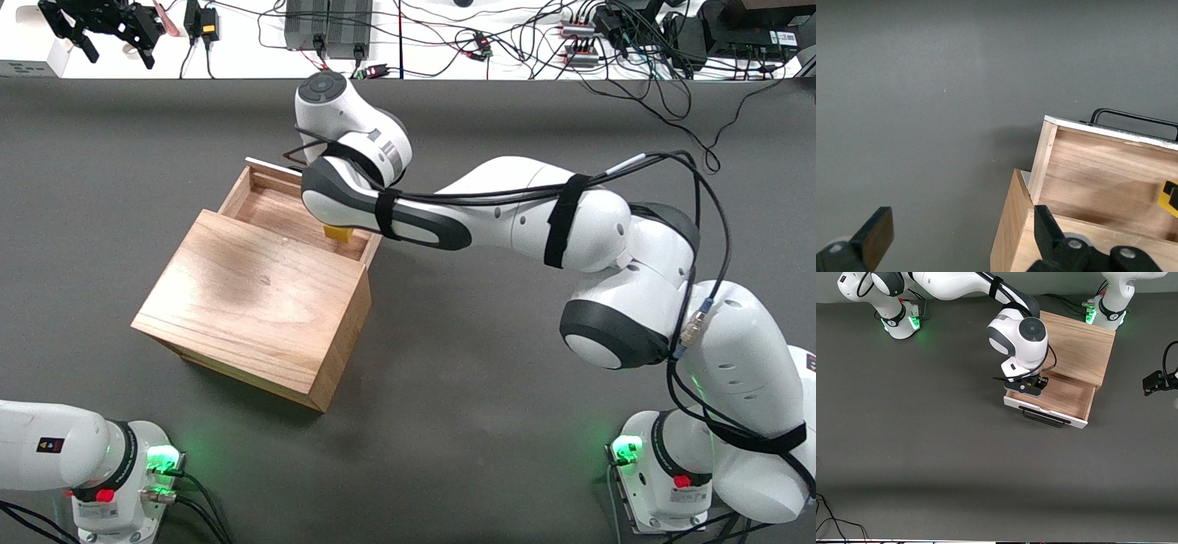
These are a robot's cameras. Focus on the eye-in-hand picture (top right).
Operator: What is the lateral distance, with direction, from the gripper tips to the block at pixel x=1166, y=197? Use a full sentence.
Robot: Lining my fingers up with the block at pixel x=1166, y=197 takes a sideways move of 34.2 centimetres right.
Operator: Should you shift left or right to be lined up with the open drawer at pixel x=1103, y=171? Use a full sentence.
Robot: The side of the gripper that the open drawer at pixel x=1103, y=171 is on is the right.
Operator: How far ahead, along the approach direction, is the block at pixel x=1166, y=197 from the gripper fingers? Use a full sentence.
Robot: Ignoring sideways offset, the block at pixel x=1166, y=197 is ahead of the fingertips along the gripper's pointing direction by 25.7 centimetres.
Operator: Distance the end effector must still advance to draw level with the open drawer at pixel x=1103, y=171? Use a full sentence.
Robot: The gripper's remaining advance to be level with the open drawer at pixel x=1103, y=171 is 29.3 centimetres.
